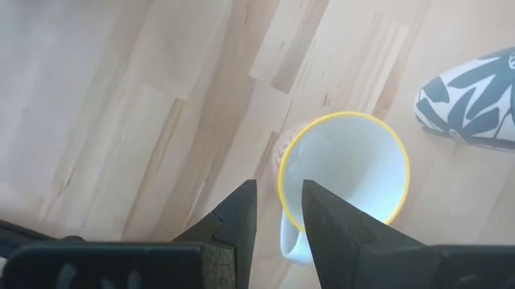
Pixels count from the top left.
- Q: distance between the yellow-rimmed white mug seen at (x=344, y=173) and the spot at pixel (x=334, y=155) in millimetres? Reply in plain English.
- Measured point to point, the yellow-rimmed white mug seen at (x=344, y=173) and the spot at pixel (x=334, y=155) are 22 millimeters apart.
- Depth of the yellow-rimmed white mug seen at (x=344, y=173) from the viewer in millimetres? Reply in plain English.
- The yellow-rimmed white mug seen at (x=344, y=173) lies at roughly 272 millimeters from the camera.
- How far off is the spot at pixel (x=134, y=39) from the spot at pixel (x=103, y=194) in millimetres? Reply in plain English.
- Going straight from the spot at pixel (x=103, y=194) to the spot at pixel (x=134, y=39) covers 151 millimeters.
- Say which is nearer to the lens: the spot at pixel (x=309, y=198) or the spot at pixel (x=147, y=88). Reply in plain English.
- Of the two, the spot at pixel (x=309, y=198) and the spot at pixel (x=147, y=88), the one nearest the camera is the spot at pixel (x=309, y=198).
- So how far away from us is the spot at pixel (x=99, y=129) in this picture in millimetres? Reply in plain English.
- From the lens, the spot at pixel (x=99, y=129) is about 245 millimeters away.
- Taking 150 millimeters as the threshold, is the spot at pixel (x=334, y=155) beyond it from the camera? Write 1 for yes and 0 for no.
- 1
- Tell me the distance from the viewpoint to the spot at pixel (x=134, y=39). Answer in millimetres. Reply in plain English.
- The estimated depth of the spot at pixel (x=134, y=39) from the camera is 242 millimeters.
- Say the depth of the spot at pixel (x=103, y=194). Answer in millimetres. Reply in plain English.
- The camera's distance to the spot at pixel (x=103, y=194) comes out to 250 millimeters.
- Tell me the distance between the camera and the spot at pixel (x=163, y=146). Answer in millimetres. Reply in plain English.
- The distance between the lens and the spot at pixel (x=163, y=146) is 252 millimeters.
